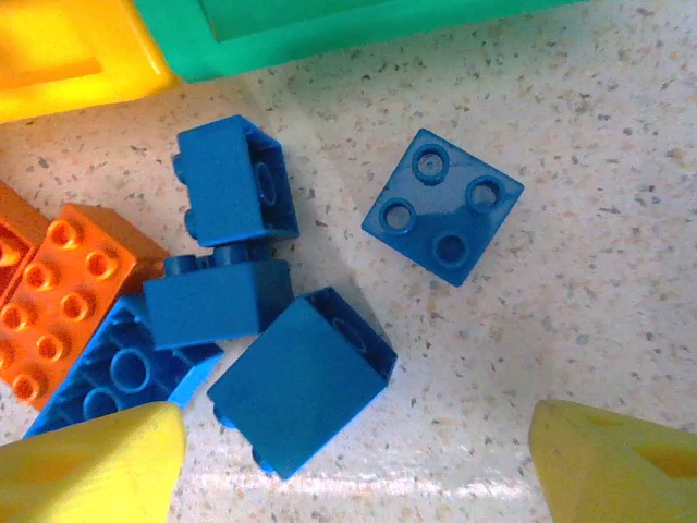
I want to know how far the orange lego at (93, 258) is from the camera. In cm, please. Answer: 12.9
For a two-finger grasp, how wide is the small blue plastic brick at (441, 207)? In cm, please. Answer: 3.1
